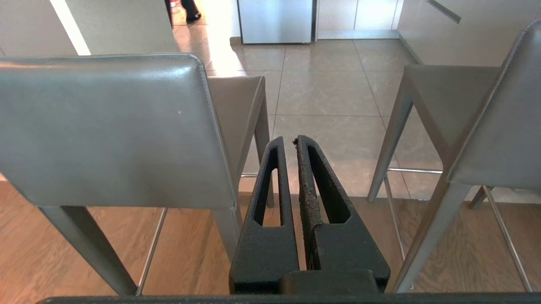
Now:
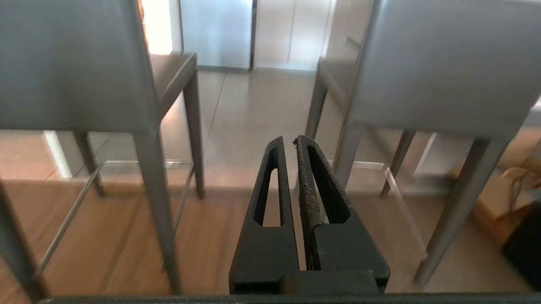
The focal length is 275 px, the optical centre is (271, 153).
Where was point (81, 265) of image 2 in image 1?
[170, 275]
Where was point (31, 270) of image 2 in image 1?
[133, 290]
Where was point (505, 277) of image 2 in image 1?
out of view
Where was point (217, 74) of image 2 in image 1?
[277, 49]
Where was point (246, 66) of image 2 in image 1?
[307, 41]
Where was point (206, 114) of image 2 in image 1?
[269, 103]
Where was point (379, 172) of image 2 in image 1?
hidden
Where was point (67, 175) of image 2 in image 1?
hidden
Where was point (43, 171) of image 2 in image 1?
hidden
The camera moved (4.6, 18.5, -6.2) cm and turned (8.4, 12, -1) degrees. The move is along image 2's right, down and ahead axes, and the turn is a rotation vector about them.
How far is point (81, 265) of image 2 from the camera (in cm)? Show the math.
Match in image 1: (170, 275)
Lens distortion: small
Without the rotation = (170, 275) rotated by (-8.4, -12, 1) degrees = (82, 343)
Shift in y = 343 - 265 = 78 px
Pixels from centre = 343 - 153 = 190 px
Depth = (focal length * move down - pixels from centre * move ahead) / shift = (275 * 18.5 - 190 * (-6.2)) / 78 = (5087.5 - (-1178)) / 78 = 6265.5 / 78 = 80.3 cm
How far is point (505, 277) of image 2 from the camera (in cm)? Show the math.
Match in image 1: out of view, so can't triangulate
Estimated depth ≈ 89.3 cm
